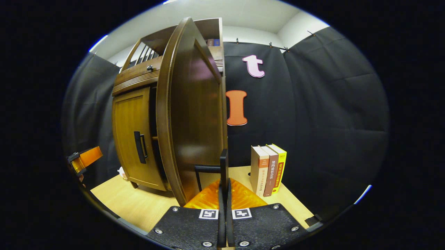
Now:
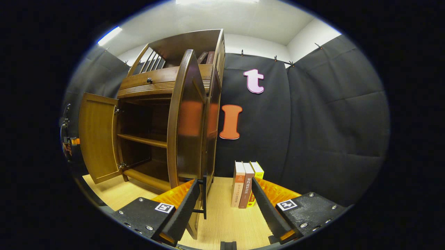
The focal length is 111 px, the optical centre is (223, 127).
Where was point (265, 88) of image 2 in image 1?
[265, 72]
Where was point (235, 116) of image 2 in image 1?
[241, 101]
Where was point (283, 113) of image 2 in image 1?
[287, 96]
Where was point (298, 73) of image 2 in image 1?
[294, 58]
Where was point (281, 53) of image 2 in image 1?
[274, 40]
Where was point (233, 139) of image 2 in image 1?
[241, 125]
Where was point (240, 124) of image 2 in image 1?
[246, 108]
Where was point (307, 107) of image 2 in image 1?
[309, 88]
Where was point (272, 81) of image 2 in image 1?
[271, 66]
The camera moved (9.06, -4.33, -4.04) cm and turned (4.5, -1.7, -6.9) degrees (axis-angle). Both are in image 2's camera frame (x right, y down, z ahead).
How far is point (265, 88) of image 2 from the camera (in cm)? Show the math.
In image 1: (265, 72)
Lens distortion: too large to triangulate
Depth by eye: about 94.3 cm
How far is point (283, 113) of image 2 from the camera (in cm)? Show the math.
In image 1: (287, 96)
Lens distortion: too large to triangulate
Depth by eye: about 92.5 cm
